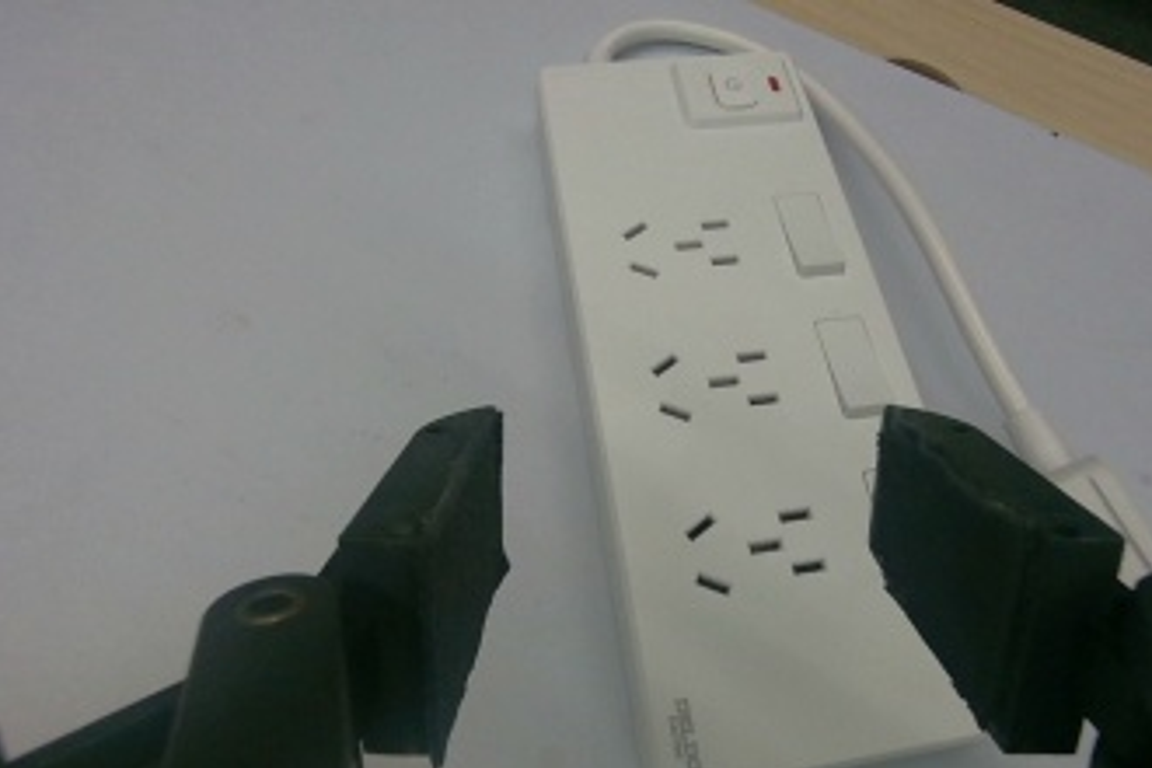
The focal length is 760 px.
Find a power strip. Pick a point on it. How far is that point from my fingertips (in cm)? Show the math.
Where the fingertips would meet: pixel (680, 462), depth ≈ 11.2 cm
Power strip: pixel (741, 357), depth ≈ 20.0 cm
Forward = object depth - fingertip depth = 20.0 - 11.2 = 8.8 cm
Right of the fingertips ≈ 2.3 cm
Down from the fingertips ≈ -2.2 cm
Straight-line distance = √(forward² + right² + down²) = √(8.8² + 2.3² + (-2.2)²) = 9.4 cm
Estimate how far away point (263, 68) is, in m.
0.267
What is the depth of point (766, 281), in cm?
20.8
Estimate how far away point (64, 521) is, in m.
0.194
